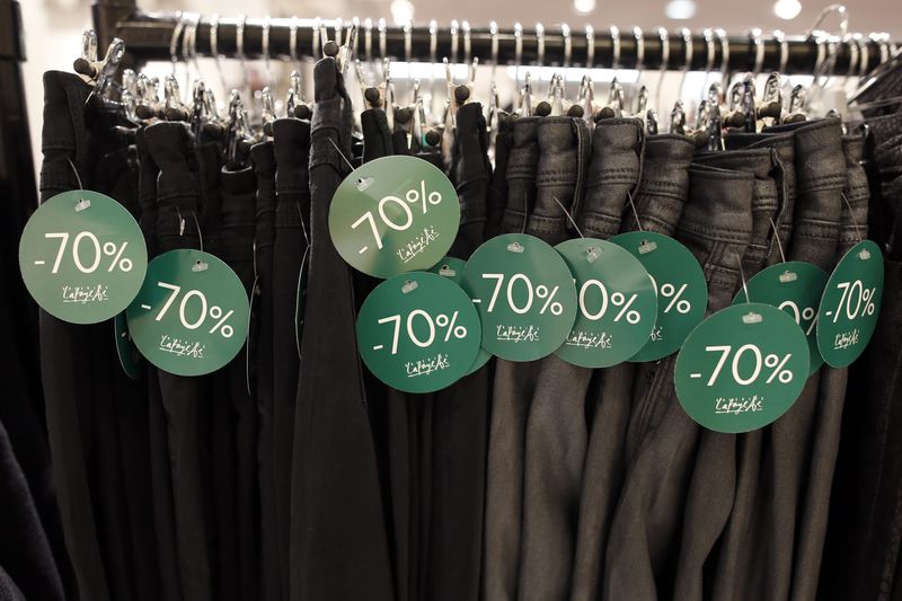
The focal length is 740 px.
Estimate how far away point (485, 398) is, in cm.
58.1
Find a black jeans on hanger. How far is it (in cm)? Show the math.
Location: (286, 315)
Edges: (283, 595), (290, 118)
Size in the image = sqrt((290 - 283)^2 + (595 - 118)^2) = 477 px
True size: about 36.5 cm
Depth = focal length * true size / size in the image = 740 * 36.5 / 477 = 56.6 cm
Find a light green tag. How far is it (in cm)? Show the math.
Location: (742, 368)
Edges: (686, 412), (797, 324)
Size in the image = sqrt((797 - 686)^2 + (412 - 324)^2) = 142 px
True size: about 10.8 cm
Depth = focal length * true size / size in the image = 740 * 10.8 / 142 = 56.3 cm
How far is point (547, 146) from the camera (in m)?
0.58
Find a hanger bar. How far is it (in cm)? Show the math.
Location: (743, 49)
Edges: (100, 32), (878, 54)
Size in the image = sqrt((878 - 100)^2 + (54 - 32)^2) = 778 px
True size: about 79.5 cm
Depth = focal length * true size / size in the image = 740 * 79.5 / 778 = 75.6 cm
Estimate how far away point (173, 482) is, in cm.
60.0
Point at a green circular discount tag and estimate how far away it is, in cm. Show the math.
Location: (394, 215)
Edges: (332, 236), (457, 195)
Size in the image = sqrt((457 - 332)^2 + (236 - 195)^2) = 132 px
True size: about 9.9 cm
Depth = focal length * true size / size in the image = 740 * 9.9 / 132 = 55.5 cm
